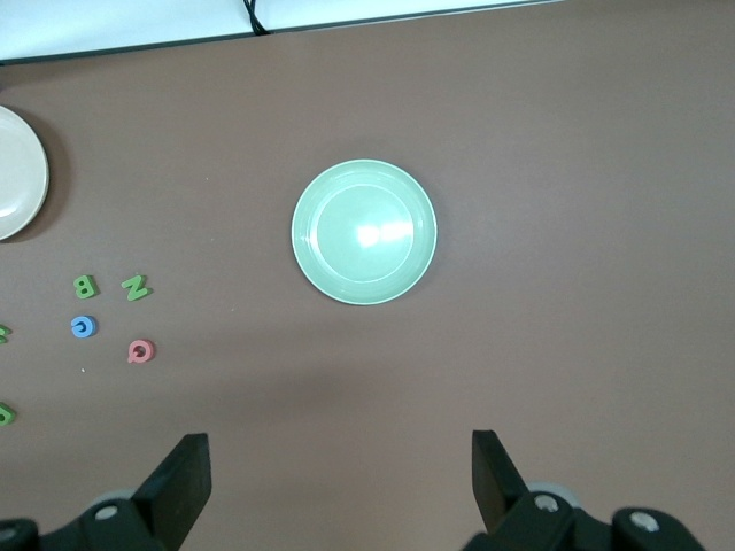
Q1. In this photo, does the spot at pixel 654,444 lie less than 30 cm from the point the shot was taken from?
A1. nope

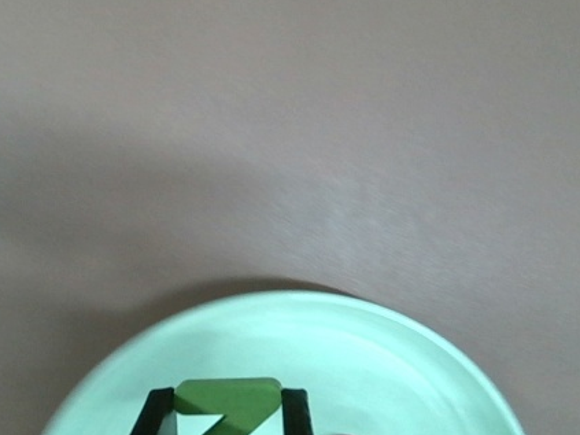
Q2. In this photo, does the spot at pixel 480,281 lie less than 10 cm from the point the shot was taken from?
A2. nope

